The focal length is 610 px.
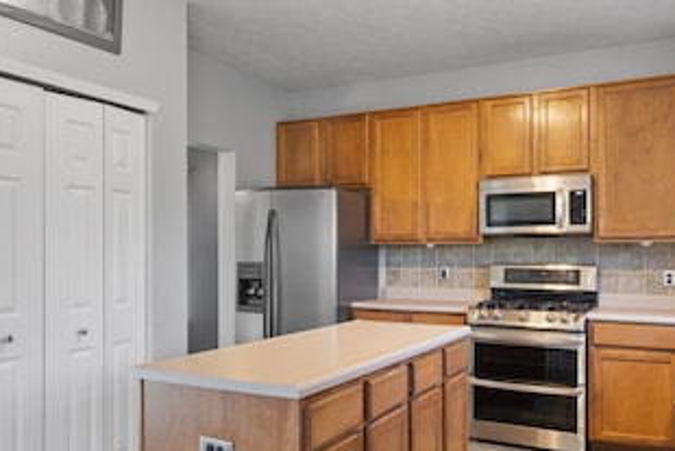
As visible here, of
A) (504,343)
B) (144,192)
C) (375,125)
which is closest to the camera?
(144,192)

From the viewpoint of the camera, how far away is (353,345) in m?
2.36

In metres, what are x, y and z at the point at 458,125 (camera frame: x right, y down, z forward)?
(0.90, -0.73, 4.49)

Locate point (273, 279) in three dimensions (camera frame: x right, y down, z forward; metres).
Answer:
(-0.46, 0.41, 4.43)

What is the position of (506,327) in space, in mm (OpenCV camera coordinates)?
(1109, 678, 3907)

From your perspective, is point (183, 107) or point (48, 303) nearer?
point (48, 303)

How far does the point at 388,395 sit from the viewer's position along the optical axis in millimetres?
2188

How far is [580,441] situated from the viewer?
11.9ft

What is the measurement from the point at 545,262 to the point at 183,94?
2.76m

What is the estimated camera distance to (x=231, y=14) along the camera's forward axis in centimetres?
375

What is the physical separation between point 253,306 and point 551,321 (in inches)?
83.3

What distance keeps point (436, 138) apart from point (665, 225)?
66.0 inches

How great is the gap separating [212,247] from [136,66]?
178cm

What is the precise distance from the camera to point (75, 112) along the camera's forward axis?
2.93 meters

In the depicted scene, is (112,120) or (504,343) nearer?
(112,120)

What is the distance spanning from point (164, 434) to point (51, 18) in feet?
6.53

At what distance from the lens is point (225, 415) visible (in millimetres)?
1765

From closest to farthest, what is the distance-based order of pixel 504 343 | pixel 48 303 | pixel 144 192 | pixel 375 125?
pixel 48 303
pixel 144 192
pixel 504 343
pixel 375 125

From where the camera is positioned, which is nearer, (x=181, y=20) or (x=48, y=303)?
(x=48, y=303)

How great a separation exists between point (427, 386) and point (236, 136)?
2866 millimetres

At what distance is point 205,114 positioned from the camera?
448 centimetres

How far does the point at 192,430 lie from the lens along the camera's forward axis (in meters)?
1.82

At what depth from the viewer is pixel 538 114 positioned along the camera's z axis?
4.22 m
